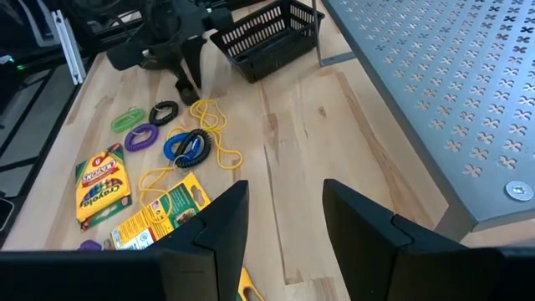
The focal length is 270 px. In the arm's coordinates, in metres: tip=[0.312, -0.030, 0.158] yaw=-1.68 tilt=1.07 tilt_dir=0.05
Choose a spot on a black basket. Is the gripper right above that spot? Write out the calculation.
Black basket: at (261, 37)
Going straight down, the gripper lands at: (332, 289)
Gap right in the picture ≈ -0.060 m
Gap up in the picture ≈ 0.398 m
Picture right, in the arm's axes = (cos(yaw), sin(yaw)) = (cos(-1.68), sin(-1.68)) = (-0.109, -0.994)
Picture up, in the arm's axes = (-sin(yaw), cos(yaw)) = (0.994, -0.109)
Move = gap right * picture right + gap up * picture up = -0.060 * (-0.109, -0.994) + 0.398 * (0.994, -0.109) = (0.402, 0.016) m
New position = tip + move = (0.312, -0.030) + (0.402, 0.016) = (0.714, -0.014) m
Length of the move = sqrt(0.402^2 + 0.016^2) = 0.402 m
Lined up (within 0.02 m)? 0.402 >= 0.02, so no
